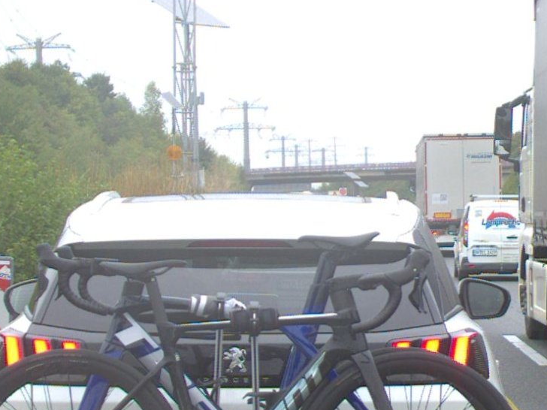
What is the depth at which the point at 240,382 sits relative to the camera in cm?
771

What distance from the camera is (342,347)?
723 centimetres

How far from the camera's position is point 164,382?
294 inches

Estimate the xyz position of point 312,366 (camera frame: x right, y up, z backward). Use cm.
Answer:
(11, -46, -745)

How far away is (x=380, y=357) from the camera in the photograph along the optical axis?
7253 mm

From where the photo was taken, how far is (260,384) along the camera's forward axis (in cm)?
766

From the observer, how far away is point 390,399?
7260 mm

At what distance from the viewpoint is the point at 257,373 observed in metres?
7.81

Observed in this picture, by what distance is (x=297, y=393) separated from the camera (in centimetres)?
767

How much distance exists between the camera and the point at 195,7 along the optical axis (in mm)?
64017
